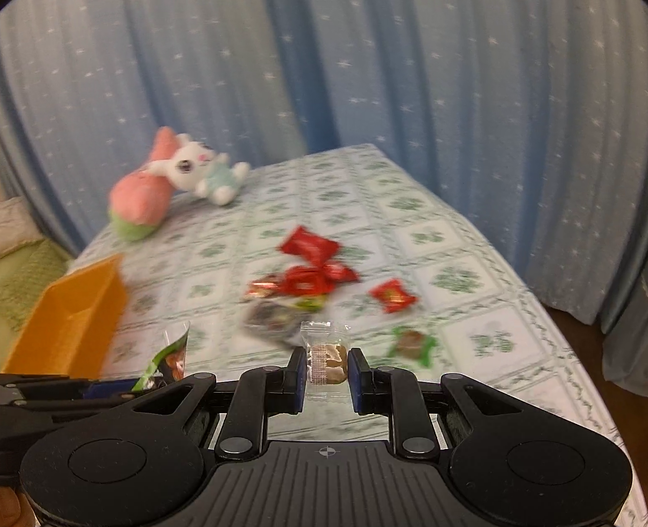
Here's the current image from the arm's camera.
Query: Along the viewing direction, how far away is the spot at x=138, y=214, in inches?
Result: Roughly 19.8 in.
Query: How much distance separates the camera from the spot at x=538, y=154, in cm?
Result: I'd estimate 70.6 cm.
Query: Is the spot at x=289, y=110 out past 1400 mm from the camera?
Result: nope
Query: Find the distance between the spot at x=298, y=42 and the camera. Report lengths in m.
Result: That's 0.653 m.
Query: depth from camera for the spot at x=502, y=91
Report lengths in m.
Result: The camera is 0.595 m from the spot at x=502, y=91.
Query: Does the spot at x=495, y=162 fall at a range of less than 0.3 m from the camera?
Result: nope
